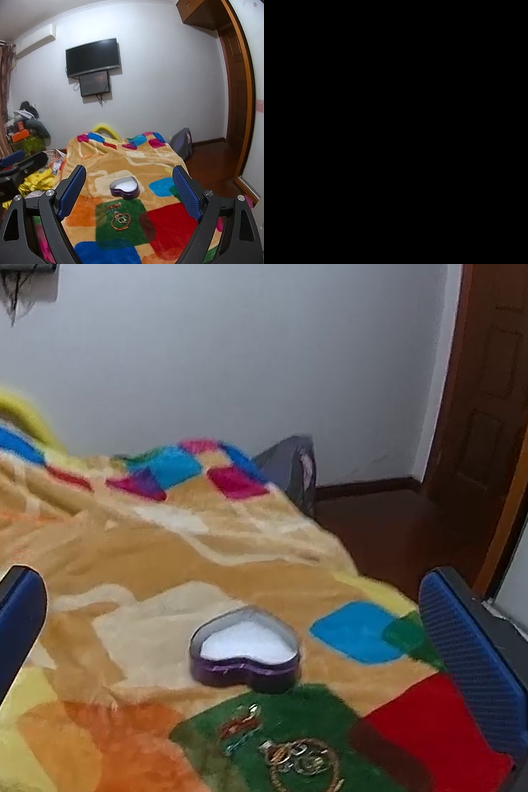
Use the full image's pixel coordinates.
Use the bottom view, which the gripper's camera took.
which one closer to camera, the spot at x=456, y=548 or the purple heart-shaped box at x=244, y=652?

The purple heart-shaped box at x=244, y=652.

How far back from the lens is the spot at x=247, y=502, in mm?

917 millimetres.

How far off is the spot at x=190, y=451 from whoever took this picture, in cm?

98.3 centimetres.

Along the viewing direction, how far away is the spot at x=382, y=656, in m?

0.438 metres.

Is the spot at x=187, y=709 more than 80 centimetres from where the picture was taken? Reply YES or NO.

NO.

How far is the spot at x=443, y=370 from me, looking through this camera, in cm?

212.8 centimetres.

